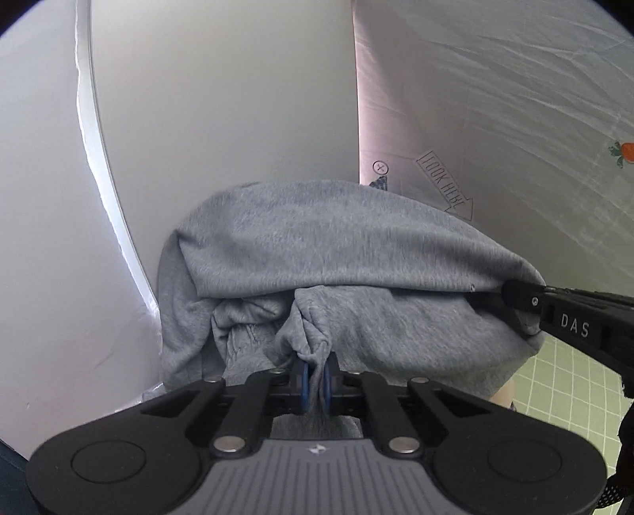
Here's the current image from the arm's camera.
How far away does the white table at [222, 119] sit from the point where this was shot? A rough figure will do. ~26 centimetres
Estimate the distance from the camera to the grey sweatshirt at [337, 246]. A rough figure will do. ~20 centimetres
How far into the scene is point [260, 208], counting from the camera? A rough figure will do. ~26 centimetres
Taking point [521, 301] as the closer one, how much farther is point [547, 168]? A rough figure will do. ~12 centimetres
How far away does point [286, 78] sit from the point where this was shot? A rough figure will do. ~29 centimetres
